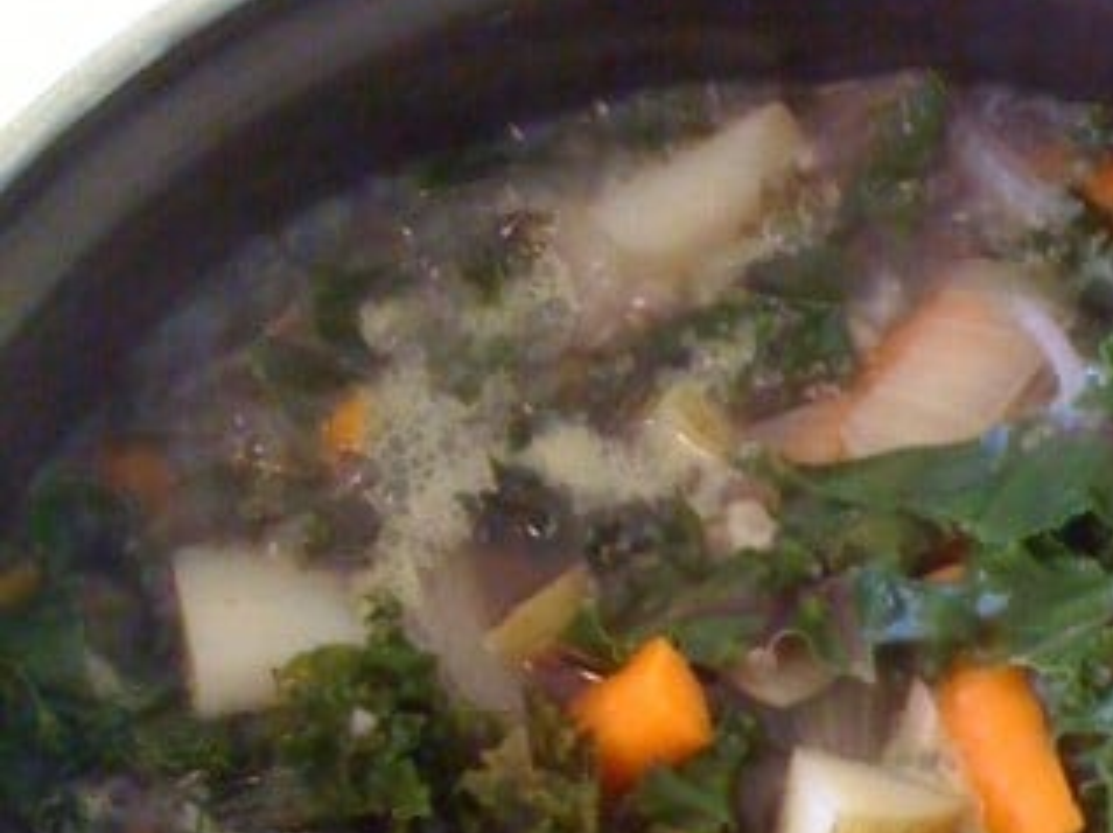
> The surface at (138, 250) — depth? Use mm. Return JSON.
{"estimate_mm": 520}
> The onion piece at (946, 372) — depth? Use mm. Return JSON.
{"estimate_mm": 557}
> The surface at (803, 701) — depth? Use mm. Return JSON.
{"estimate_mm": 532}
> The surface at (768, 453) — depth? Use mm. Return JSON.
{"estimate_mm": 551}
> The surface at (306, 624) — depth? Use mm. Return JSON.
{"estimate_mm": 529}
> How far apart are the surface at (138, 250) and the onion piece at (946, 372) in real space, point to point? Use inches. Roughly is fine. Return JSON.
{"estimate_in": 5}
